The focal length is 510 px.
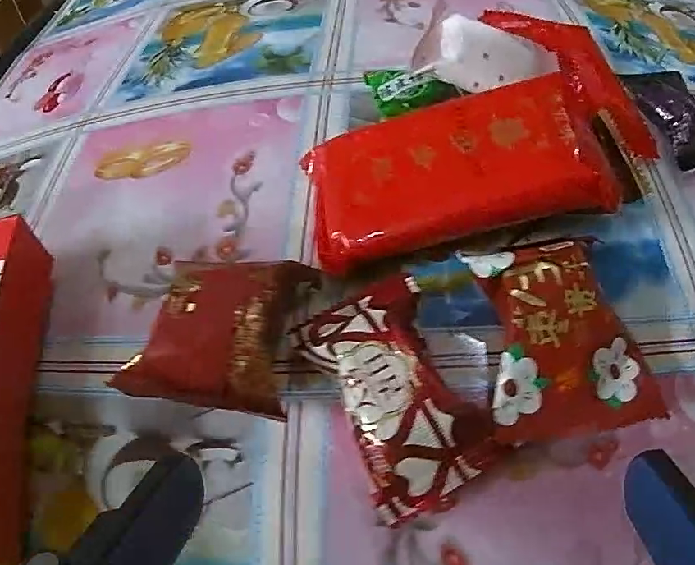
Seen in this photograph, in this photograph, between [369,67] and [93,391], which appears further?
[369,67]

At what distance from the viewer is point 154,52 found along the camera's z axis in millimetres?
291

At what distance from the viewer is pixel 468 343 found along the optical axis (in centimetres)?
15.4

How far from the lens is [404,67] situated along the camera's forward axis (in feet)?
0.792

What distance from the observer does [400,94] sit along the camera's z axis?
0.655 ft

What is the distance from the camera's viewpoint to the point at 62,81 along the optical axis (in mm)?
297

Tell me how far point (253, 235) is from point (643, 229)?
150 millimetres

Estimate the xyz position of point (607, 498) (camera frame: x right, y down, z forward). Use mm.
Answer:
(73, 61, 120)

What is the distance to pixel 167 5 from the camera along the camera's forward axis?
336 mm

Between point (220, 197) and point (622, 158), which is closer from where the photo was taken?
point (622, 158)

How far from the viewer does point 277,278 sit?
0.492ft

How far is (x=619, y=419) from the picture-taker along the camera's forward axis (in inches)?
4.81

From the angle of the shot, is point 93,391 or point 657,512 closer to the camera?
point 657,512

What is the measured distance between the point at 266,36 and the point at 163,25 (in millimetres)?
100

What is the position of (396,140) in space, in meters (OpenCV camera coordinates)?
(0.016, -0.050, 0.173)

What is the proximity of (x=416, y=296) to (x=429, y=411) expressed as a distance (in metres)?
0.039

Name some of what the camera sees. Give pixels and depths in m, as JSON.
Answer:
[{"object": "red flower-print packet", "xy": [568, 345], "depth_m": 0.130}, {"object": "large red pack", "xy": [461, 173], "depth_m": 0.157}, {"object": "dark red packet", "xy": [224, 336], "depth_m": 0.136}, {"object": "red-and-white patterned packet", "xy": [397, 402], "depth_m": 0.128}]

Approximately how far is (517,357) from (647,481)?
0.051 metres
